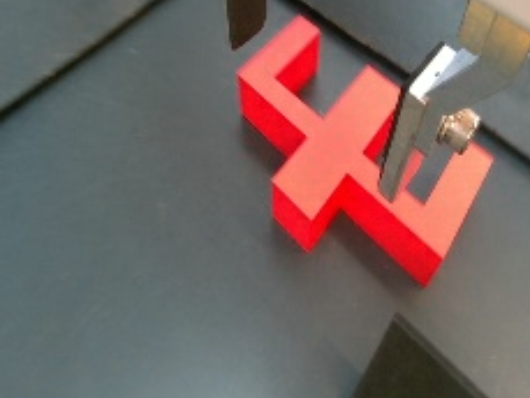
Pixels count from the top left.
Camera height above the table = 20.1 cm
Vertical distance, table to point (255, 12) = 9.3 cm
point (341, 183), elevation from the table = 2.6 cm
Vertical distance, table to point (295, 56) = 2.7 cm
